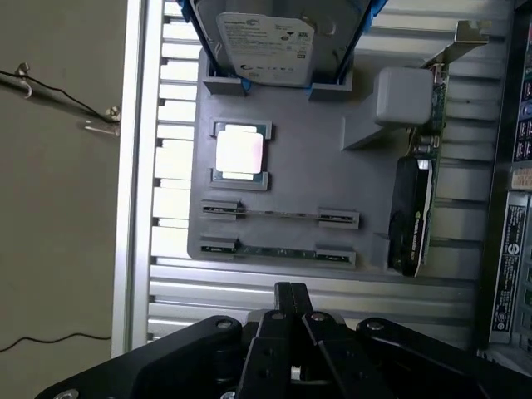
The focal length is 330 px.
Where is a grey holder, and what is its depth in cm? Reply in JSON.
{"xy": [333, 179], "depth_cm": 31.4}
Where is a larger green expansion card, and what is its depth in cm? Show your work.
Location: (420, 208)
Edges: (393, 267), (464, 20)
Span in the image = √((464 - 393)² + (267 - 20)²) = 257 px
Actual span ≈ 17.9 cm
Depth = focal length × actual span / span in the image = 330 × 17.9 / 257 = 23.0 cm
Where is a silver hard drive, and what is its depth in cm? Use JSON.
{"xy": [266, 37], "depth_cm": 21.5}
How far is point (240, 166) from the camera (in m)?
0.302
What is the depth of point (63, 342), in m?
1.219
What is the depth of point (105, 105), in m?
1.171
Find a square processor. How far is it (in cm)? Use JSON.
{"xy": [238, 153], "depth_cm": 30.2}
